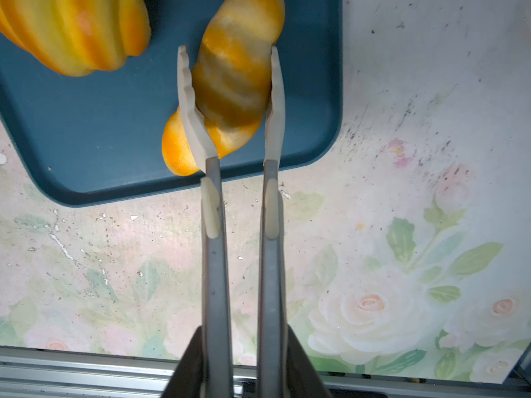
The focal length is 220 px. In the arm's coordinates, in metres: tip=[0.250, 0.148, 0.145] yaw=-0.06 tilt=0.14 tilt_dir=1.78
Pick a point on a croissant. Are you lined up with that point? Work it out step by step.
Croissant: at (232, 79)
Spot straight below the gripper: (243, 216)
Gap right in the picture ≈ -0.005 m
Gap up in the picture ≈ 0.103 m
Picture right, in the arm's axes = (cos(yaw), sin(yaw)) = (cos(-0.06), sin(-0.06)) = (0.998, -0.060)
Picture up, in the arm's axes = (-sin(yaw), cos(yaw)) = (0.060, 0.998)
Move = gap right * picture right + gap up * picture up = -0.005 * (0.998, -0.060) + 0.103 * (0.060, 0.998) = (0.001, 0.103) m
New position = tip + move = (0.250, 0.148) + (0.001, 0.103) = (0.251, 0.251) m
Length of the move = sqrt(0.001^2 + 0.103^2) = 0.103 m
Lined up (within 0.02 m)? 0.103 >= 0.02, so no
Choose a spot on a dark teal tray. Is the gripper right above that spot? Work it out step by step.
Dark teal tray: at (89, 138)
Spot straight below the gripper: (243, 216)
Gap right in the picture ≈ -0.133 m
Gap up in the picture ≈ 0.069 m
Picture right, in the arm's axes = (cos(yaw), sin(yaw)) = (cos(-0.06), sin(-0.06)) = (0.998, -0.060)
Picture up, in the arm's axes = (-sin(yaw), cos(yaw)) = (0.060, 0.998)
Move = gap right * picture right + gap up * picture up = -0.133 * (0.998, -0.060) + 0.069 * (0.060, 0.998) = (-0.129, 0.077) m
New position = tip + move = (0.250, 0.148) + (-0.129, 0.077) = (0.121, 0.225) m
Length of the move = sqrt((-0.129)^2 + 0.077^2) = 0.150 m
Lined up (within 0.02 m)? 0.150 >= 0.02, so no
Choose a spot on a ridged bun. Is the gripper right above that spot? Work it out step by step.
Ridged bun: at (68, 34)
Spot straight below the gripper: (243, 216)
Gap right in the picture ≈ -0.094 m
Gap up in the picture ≈ 0.123 m
Picture right, in the arm's axes = (cos(yaw), sin(yaw)) = (cos(-0.06), sin(-0.06)) = (0.998, -0.060)
Picture up, in the arm's axes = (-sin(yaw), cos(yaw)) = (0.060, 0.998)
Move = gap right * picture right + gap up * picture up = -0.094 * (0.998, -0.060) + 0.123 * (0.060, 0.998) = (-0.086, 0.128) m
New position = tip + move = (0.250, 0.148) + (-0.086, 0.128) = (0.164, 0.276) m
Length of the move = sqrt((-0.086)^2 + 0.128^2) = 0.154 m
Lined up (within 0.02 m)? 0.154 >= 0.02, so no
